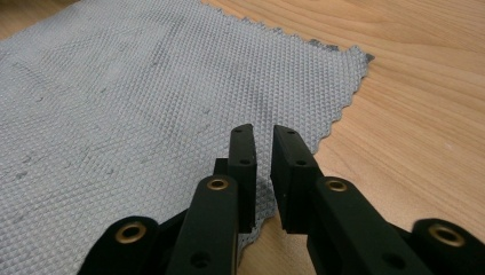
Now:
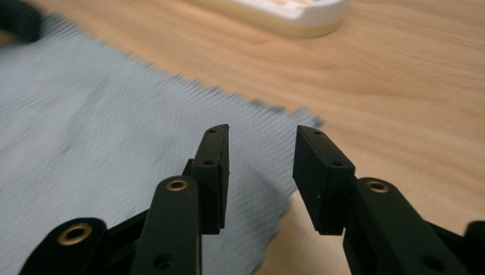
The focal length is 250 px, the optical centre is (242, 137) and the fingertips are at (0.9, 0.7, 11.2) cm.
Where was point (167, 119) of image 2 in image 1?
[236, 50]
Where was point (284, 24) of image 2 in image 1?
out of view
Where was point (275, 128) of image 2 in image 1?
[331, 62]
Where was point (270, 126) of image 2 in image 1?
[327, 60]
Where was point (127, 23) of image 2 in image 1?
out of view
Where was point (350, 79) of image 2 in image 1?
[398, 31]
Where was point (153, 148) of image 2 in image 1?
[225, 69]
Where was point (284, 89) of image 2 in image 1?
[338, 34]
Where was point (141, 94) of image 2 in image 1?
[215, 30]
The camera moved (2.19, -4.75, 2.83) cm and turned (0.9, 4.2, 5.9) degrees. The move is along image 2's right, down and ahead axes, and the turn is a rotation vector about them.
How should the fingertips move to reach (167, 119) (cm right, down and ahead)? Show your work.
Match in image 1: (236, 50)
Lens distortion: small
Without the rotation = (236, 50) rotated by (-0.9, -4.2, -5.9) degrees = (209, 56)
Disparity in y = 56 − 119 = -63 px
Pixels from centre = 56 − 137 = -81 px
Depth = (focal length × move down − pixels from centre × move ahead) / disparity = (250 × (-4.75) − (-81) × 2.83) / (-63) = (-1187.5 − (-229.23)) / (-63) = -958.27 / (-63) = 15.2 cm
Right of the camera = (x − centre x) × depth / focal length = (167 − 242) × 15.2 / 250 = -4.6 cm
Down from the camera = (y − centre y) × depth / focal length = (119 − 137) × 15.2 / 250 = -1.1 cm
From the fingertips = (right, down, depth) − fingertips = (-4.6, -1.1, 15.2) − (0.9, 0.7, 11.2) = (-5.5, -1.8, 4.0) cm
Between the fingers? no
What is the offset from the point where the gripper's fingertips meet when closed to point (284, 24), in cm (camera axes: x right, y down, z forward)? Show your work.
Match in image 1: out of view, so can't triangulate
Depth by eye ≈ 18.3 cm
Right of the camera = (x − centre x) × depth / focal length = (284 − 242) × 18.3 / 250 = 3.1 cm
Down from the camera = (y − centre y) × depth / focal length = (24 − 137) × 18.3 / 250 = -8.3 cm
From the fingertips = (right, down, depth) − fingertips = (3.1, -8.3, 18.3) − (0.9, 0.7, 11.2) = (2.2, -9.0, 7.1) cm
Between the fingers? no
